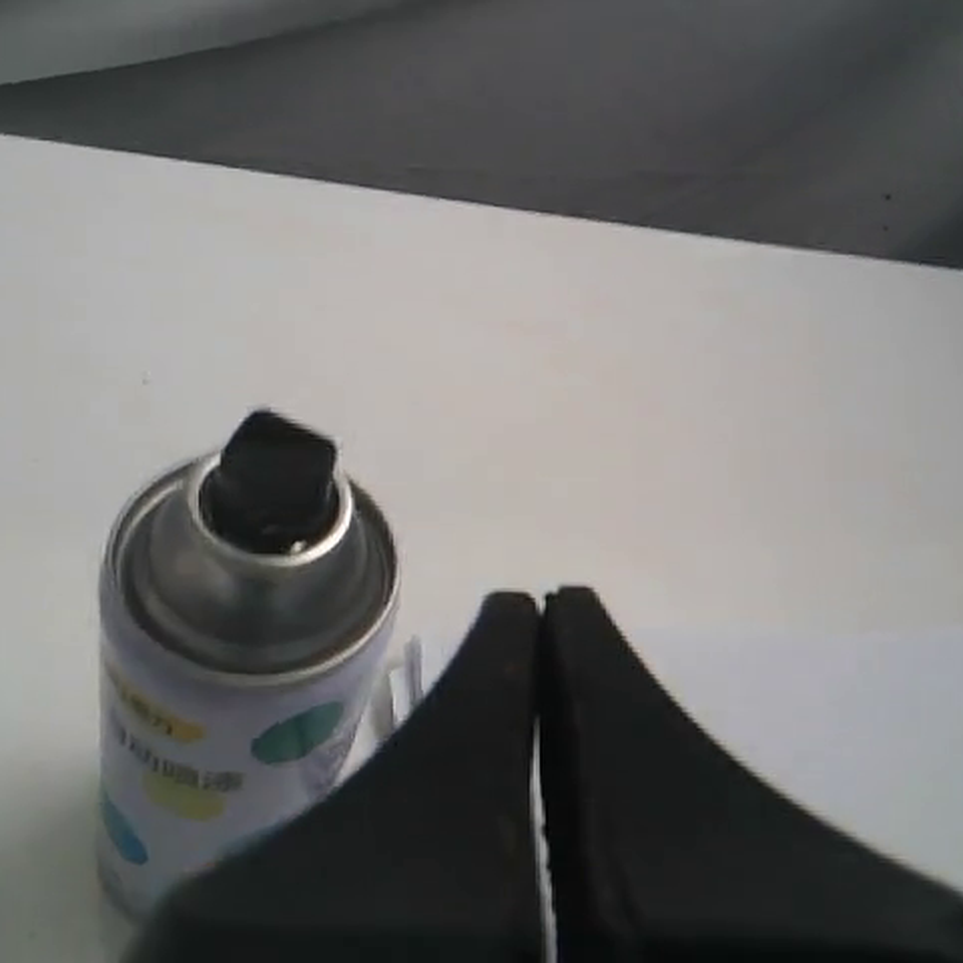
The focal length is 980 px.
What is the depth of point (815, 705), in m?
0.390
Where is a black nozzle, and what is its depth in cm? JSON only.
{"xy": [269, 500], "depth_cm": 18.5}
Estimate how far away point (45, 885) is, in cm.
27.5
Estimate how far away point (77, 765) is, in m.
0.299
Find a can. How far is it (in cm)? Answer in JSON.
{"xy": [247, 580], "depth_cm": 18.8}
